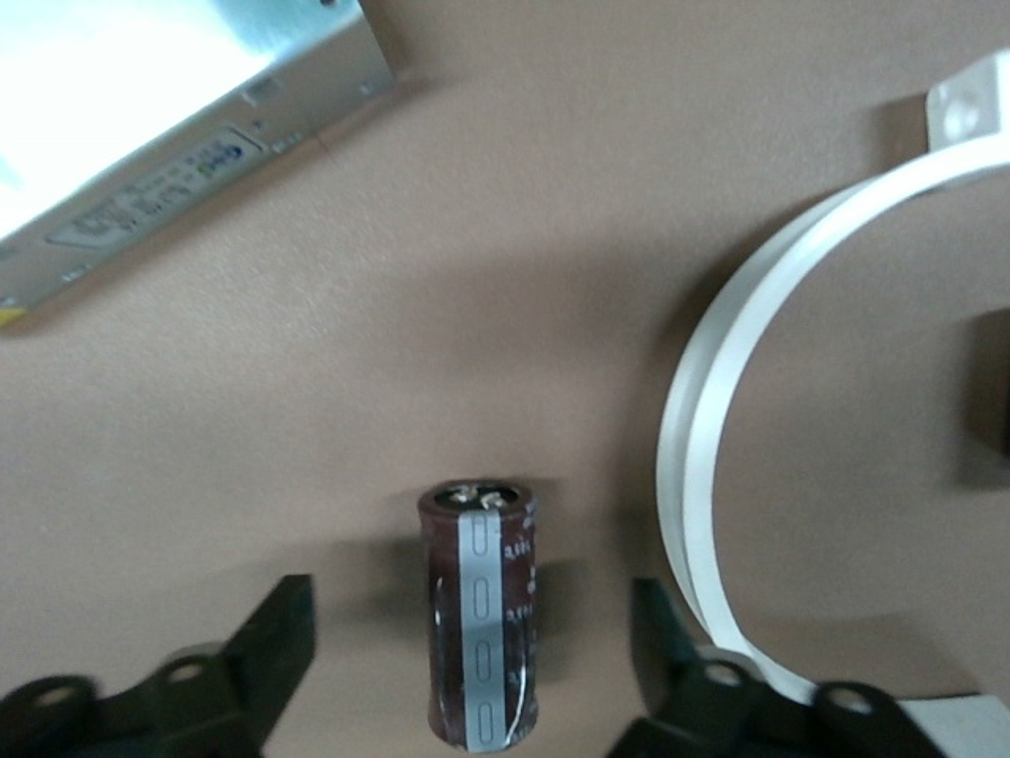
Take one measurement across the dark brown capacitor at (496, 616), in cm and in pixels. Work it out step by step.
Physical size ≈ 2.5 cm
Endpoints: (430, 618), (532, 615)
Size in pixels = √((532 − 430)² + (618 − 615)²) = 102 px
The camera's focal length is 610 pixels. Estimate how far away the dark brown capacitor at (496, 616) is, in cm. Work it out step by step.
Distance from the camera = focal length × physical size ÷ size in pixels = 610 × 2.5 ÷ 102 = 15.0 cm
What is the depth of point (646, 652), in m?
0.14
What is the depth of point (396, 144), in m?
0.16
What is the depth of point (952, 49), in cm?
15.6
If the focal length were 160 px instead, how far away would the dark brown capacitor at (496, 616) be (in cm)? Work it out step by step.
Distance from the camera = focal length × physical size ÷ size in pixels = 160 × 2.5 ÷ 102 = 3.9 cm
